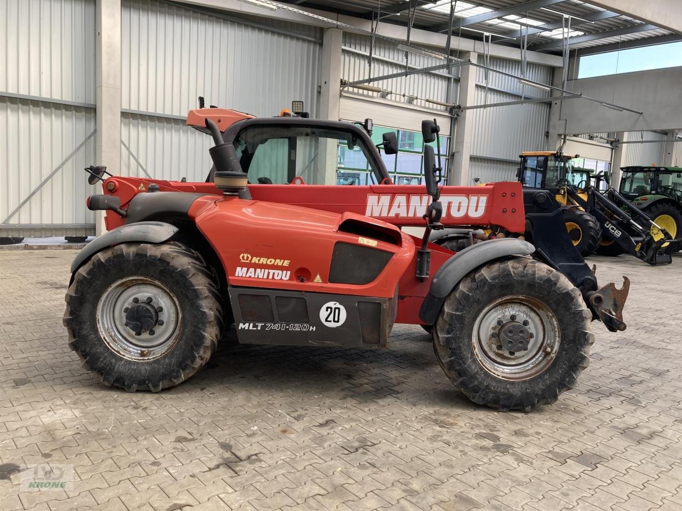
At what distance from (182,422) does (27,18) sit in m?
11.4

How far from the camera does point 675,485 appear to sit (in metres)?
3.04

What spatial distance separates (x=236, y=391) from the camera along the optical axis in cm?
403

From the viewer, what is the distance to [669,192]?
17.4 metres

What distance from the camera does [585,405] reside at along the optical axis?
4180 millimetres

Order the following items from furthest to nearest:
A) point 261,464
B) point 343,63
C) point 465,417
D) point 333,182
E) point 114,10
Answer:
point 343,63
point 114,10
point 333,182
point 465,417
point 261,464

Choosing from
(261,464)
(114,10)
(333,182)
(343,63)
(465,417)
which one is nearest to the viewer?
(261,464)

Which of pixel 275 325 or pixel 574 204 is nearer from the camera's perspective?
pixel 275 325

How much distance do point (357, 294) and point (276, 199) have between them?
4.00ft

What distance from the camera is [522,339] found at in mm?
3879

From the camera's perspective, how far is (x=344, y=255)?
3.79 metres

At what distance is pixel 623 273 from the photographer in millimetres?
12133

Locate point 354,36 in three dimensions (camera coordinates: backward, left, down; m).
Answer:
(-16.70, -0.40, -6.67)

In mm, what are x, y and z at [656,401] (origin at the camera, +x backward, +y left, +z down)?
(-4359, -2501, 1160)

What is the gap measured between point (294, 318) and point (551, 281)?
1.81m

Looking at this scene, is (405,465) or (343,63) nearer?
(405,465)

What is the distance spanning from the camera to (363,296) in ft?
12.4

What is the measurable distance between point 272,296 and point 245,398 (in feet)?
2.52

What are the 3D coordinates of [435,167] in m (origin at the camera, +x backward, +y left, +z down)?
(-3.86, -0.66, -0.62)

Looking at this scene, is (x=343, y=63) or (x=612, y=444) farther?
(x=343, y=63)

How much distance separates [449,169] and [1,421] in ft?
60.3

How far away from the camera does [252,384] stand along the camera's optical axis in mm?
4191

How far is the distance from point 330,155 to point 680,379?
3742mm
